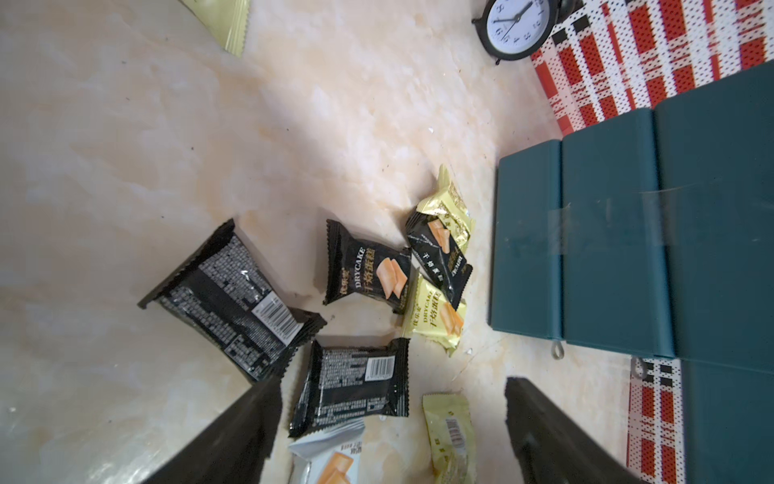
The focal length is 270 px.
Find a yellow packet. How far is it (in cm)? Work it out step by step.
Position in the image: (447, 412)
Opposite edges: (430, 442), (474, 435)
Apparent span = √((474 − 430)² + (442 − 435)²) = 45 px
Real span ≈ 3.8 cm
Distance = focal length × real span / apparent span = 270 × 3.8 / 45 = 22.8 cm
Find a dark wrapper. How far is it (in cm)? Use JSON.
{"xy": [369, 269], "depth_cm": 19.9}
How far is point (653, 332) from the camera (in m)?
0.204
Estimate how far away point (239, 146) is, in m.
0.167
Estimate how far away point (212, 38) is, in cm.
16.4
